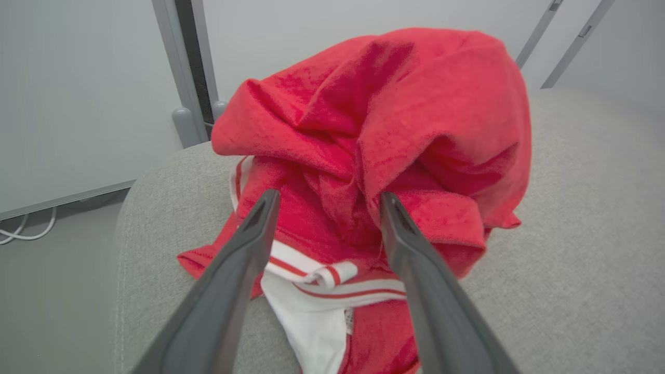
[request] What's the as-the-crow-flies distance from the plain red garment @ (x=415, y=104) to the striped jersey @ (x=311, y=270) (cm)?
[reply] The real-world distance between the plain red garment @ (x=415, y=104) and the striped jersey @ (x=311, y=270) is approximately 9.3 cm.
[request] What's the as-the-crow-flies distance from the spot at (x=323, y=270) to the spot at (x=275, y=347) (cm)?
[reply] The real-world distance between the spot at (x=323, y=270) and the spot at (x=275, y=347) is approximately 7.8 cm.
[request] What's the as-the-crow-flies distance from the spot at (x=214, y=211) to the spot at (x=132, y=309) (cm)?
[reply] The real-world distance between the spot at (x=214, y=211) and the spot at (x=132, y=309) is approximately 9.3 cm.
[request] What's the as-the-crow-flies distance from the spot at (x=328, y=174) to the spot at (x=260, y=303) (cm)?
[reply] The real-world distance between the spot at (x=328, y=174) and the spot at (x=260, y=303) is approximately 10.6 cm.
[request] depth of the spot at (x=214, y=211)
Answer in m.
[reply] The estimated depth of the spot at (x=214, y=211) from the camera is 0.228 m.
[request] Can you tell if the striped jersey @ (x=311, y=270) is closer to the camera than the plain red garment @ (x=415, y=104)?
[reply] Nope
